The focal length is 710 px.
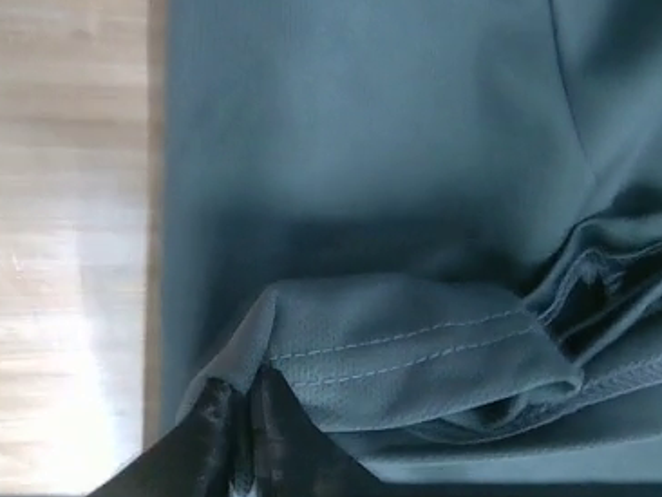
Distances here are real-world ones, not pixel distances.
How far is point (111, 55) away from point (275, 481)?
0.337ft

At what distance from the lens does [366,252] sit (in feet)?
0.607

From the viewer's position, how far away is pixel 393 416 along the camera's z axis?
181 millimetres

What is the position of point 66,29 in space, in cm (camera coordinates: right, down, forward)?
(-5.4, -4.5, 14.2)

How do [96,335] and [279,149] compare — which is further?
[96,335]

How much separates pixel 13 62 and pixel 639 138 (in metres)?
0.147

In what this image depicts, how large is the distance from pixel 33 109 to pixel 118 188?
26 mm

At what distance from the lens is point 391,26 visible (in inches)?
6.22

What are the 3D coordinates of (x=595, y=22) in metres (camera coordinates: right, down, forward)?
(0.060, -0.051, 0.170)

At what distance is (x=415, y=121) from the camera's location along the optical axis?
0.561 ft

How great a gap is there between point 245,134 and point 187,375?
0.235ft

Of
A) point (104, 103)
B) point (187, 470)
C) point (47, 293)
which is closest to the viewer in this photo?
point (187, 470)

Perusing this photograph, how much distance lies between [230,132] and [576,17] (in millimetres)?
82

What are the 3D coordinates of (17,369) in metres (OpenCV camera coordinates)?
(-0.085, 0.033, 0.183)

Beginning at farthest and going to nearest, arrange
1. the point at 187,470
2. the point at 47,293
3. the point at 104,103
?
the point at 47,293
the point at 104,103
the point at 187,470

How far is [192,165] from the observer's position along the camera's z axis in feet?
0.537

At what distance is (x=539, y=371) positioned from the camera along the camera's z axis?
0.188 m

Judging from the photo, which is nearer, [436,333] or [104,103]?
[104,103]

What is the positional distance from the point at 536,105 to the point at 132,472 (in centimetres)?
13.3

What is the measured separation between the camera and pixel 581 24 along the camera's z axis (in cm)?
16.9

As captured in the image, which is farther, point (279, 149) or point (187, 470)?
point (279, 149)

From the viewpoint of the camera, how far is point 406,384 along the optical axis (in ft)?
0.588

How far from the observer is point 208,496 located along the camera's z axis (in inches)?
2.97
